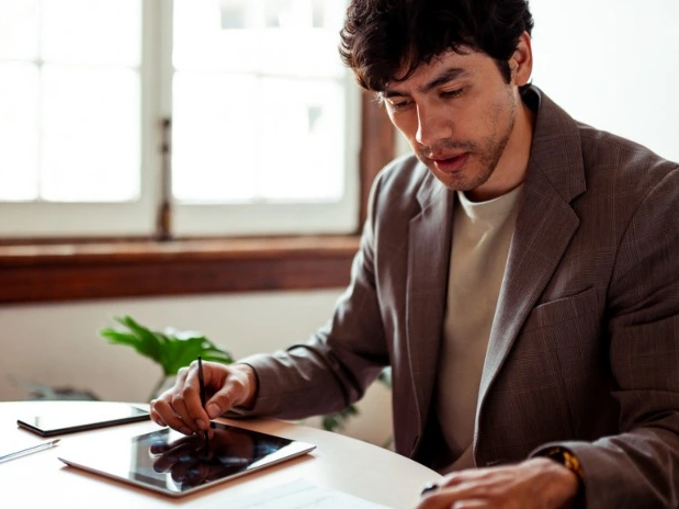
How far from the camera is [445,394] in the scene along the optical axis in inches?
63.1

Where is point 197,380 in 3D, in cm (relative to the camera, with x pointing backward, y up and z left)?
(-141, -18, 20)

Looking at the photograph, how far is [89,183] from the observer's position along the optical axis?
2646 mm

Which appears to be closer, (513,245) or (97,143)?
(513,245)

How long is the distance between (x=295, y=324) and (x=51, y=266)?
0.74 metres

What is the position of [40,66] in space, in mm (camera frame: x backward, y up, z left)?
(-2559, 496, 788)

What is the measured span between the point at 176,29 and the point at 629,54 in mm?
1203

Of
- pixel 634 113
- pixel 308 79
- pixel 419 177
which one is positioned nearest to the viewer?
pixel 419 177

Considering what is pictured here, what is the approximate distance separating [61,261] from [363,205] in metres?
0.96

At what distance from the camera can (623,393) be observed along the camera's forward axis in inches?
50.9

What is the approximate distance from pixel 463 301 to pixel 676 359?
40 cm

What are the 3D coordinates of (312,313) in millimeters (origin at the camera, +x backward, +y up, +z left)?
(-2898, -172, 81)

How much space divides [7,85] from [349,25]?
4.36 ft

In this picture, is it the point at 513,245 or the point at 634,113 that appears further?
the point at 634,113

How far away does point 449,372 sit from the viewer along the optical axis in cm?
160

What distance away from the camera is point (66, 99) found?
2602 mm

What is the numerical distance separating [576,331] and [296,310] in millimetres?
1560

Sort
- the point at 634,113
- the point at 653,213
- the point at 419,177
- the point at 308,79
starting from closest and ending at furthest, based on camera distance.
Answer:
the point at 653,213
the point at 419,177
the point at 634,113
the point at 308,79

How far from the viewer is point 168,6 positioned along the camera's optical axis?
106 inches

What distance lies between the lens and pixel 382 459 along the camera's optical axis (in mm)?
1308

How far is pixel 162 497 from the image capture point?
1.12m

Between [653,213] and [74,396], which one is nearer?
[653,213]

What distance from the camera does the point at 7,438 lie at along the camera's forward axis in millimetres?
1346
